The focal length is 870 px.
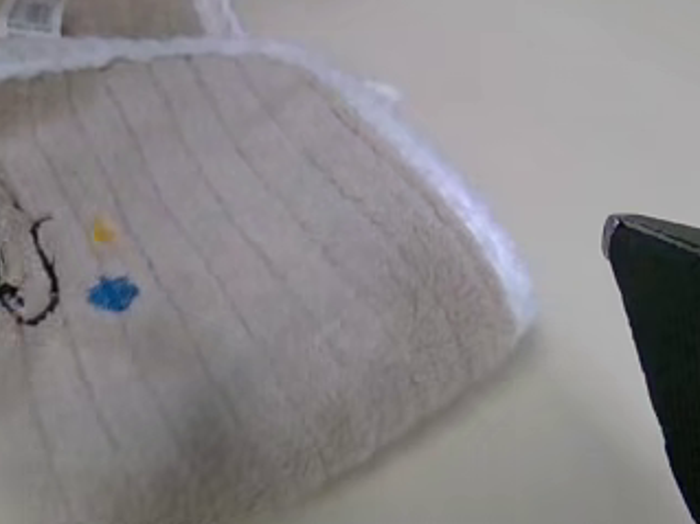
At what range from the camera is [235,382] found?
0.608ft

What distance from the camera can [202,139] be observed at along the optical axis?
22.0cm

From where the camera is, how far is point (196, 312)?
0.189m

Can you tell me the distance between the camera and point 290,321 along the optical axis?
191 mm

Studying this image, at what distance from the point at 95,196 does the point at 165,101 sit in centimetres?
3.7

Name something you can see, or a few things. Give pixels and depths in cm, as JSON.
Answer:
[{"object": "towel", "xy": [189, 251], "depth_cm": 19.7}]

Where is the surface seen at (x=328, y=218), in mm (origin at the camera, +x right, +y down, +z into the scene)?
(-5, -11, 206)

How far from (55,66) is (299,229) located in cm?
8.2

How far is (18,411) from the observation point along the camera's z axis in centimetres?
17.6

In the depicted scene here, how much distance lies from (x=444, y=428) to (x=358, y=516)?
0.028 metres

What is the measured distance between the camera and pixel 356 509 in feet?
0.601

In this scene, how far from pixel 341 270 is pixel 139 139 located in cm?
6.4

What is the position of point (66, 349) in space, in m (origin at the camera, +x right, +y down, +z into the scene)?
(-0.061, 0.019, 0.182)

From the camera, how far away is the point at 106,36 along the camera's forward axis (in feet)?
0.788

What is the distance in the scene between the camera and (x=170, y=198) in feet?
0.676

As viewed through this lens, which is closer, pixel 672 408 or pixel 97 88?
pixel 672 408

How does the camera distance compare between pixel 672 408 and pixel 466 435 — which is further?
pixel 466 435
